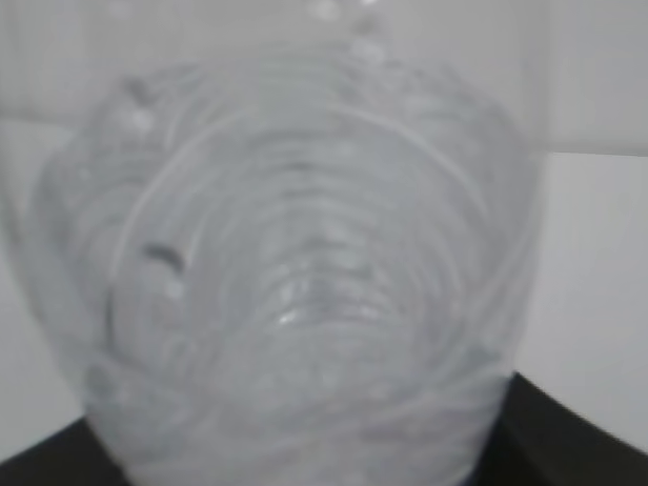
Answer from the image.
Which is the far one, the spot at pixel (x=634, y=431) or the spot at pixel (x=72, y=69)? Answer: The spot at pixel (x=72, y=69).
From the camera, how far is the spot at pixel (x=622, y=279)? Answer: 32.9 cm.
distance from camera to the spot at pixel (x=638, y=262)? Answer: 33.8 cm.
depth of the spot at pixel (x=509, y=184) Answer: 39.3 cm.
Please report the distance between the lens and the spot at pixel (x=620, y=396). Answer: 27.3 cm.
